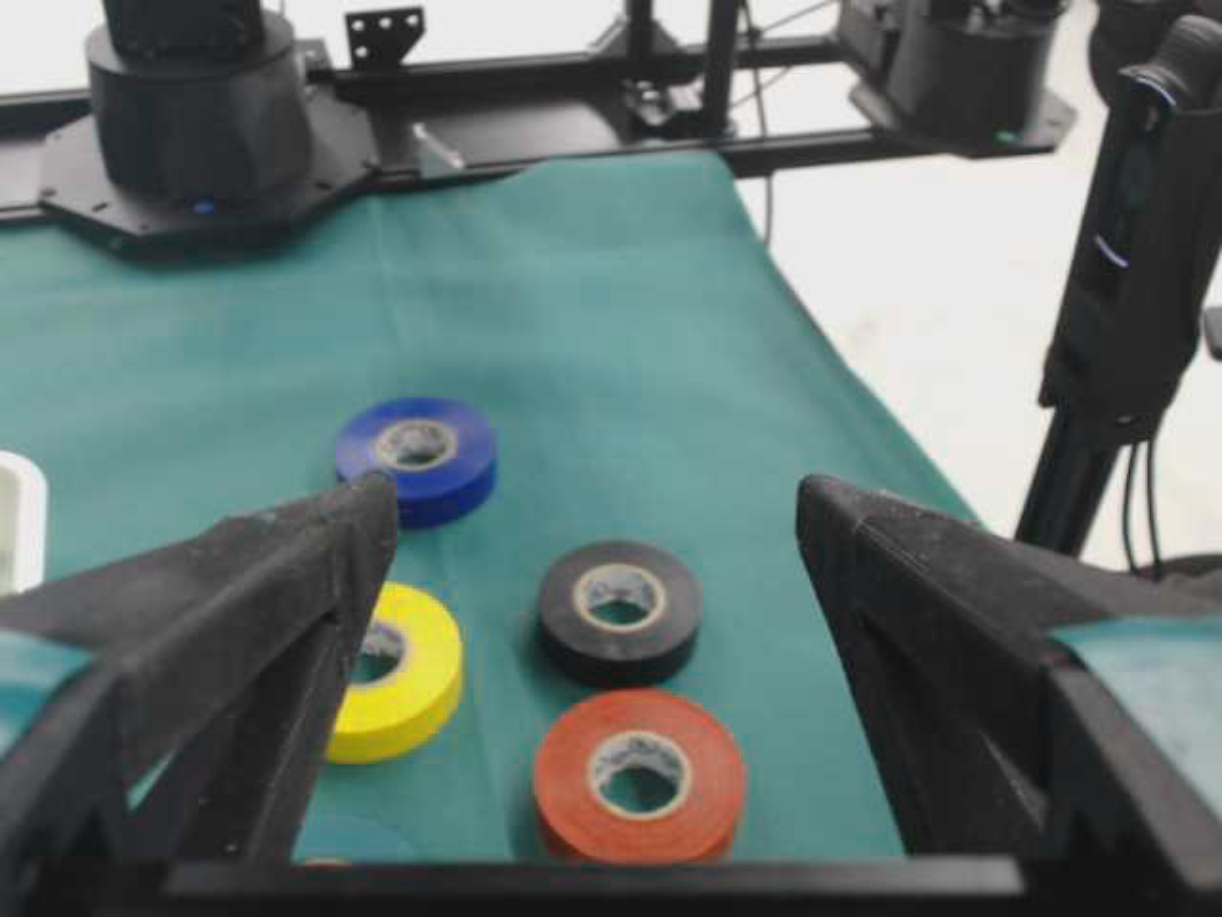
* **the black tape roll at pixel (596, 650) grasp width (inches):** 2.5
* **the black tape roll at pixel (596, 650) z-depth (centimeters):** 46.9
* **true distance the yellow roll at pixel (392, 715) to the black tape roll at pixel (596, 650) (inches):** 3.2
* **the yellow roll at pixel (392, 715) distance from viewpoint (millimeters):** 443
